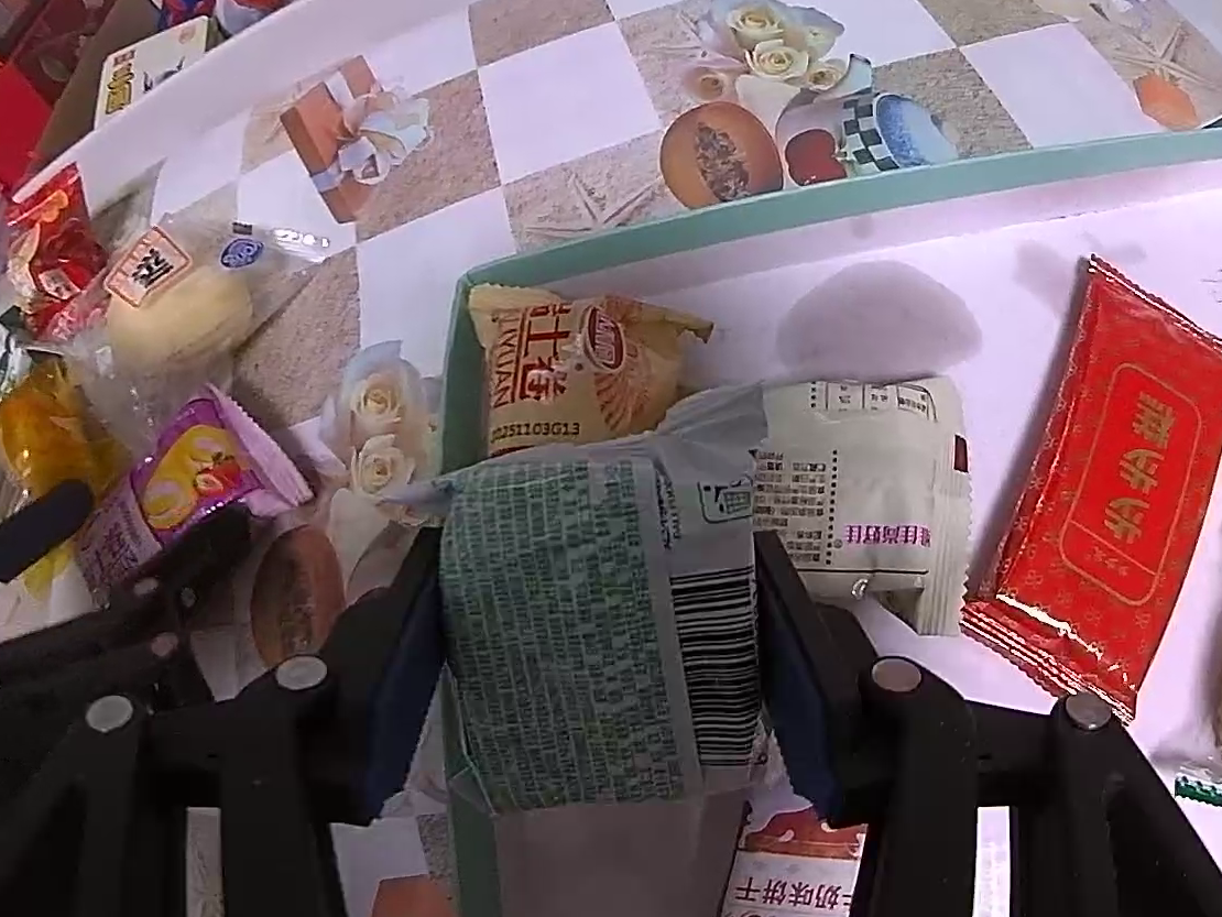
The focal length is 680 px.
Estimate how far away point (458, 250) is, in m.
0.234
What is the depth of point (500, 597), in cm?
9.8
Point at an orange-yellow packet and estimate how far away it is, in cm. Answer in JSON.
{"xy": [575, 372], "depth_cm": 15.1}
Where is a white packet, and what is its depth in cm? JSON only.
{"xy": [862, 472], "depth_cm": 14.4}
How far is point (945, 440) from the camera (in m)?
0.145
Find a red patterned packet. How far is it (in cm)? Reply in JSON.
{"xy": [1076, 601], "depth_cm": 12.0}
